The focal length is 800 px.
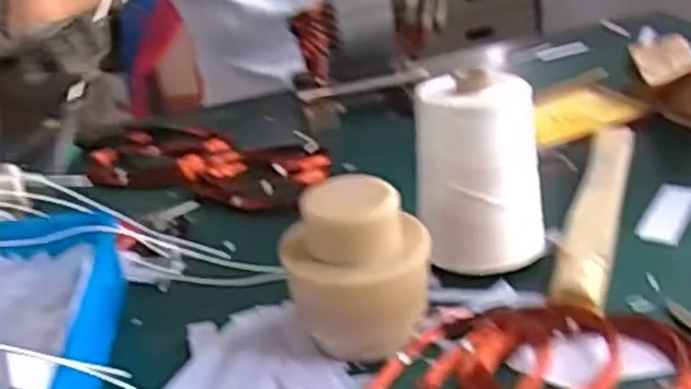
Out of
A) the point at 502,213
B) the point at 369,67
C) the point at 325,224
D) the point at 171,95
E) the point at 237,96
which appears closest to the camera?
the point at 325,224

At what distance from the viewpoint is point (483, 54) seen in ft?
8.554

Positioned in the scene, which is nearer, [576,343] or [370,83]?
[576,343]

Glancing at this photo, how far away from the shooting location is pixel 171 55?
1.738 meters

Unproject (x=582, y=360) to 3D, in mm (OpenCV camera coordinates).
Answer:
(177, 124, 600)

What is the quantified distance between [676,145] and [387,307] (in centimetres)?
52.8

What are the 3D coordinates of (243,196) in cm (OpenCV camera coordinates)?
(-11.6, 0.2, 90.7)

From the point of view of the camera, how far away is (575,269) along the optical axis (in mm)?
663

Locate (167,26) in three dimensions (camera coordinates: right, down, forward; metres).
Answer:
(-0.381, -0.359, 1.719)

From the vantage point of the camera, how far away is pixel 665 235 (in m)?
0.749

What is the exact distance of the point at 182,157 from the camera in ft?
3.458

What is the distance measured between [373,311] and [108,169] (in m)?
0.539

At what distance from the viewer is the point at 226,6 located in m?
1.336

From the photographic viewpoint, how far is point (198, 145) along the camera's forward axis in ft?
3.485

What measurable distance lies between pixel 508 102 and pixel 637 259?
0.189 metres

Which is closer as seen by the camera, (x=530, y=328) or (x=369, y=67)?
(x=530, y=328)

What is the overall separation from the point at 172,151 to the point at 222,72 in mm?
375

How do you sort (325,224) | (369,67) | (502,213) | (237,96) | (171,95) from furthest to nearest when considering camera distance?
(171,95) → (237,96) → (369,67) → (502,213) → (325,224)

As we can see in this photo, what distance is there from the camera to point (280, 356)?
64.1cm

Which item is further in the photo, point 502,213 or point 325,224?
point 502,213

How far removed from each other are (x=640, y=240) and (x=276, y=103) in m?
0.833

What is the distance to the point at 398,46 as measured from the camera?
1113mm

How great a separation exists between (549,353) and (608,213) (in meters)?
0.220
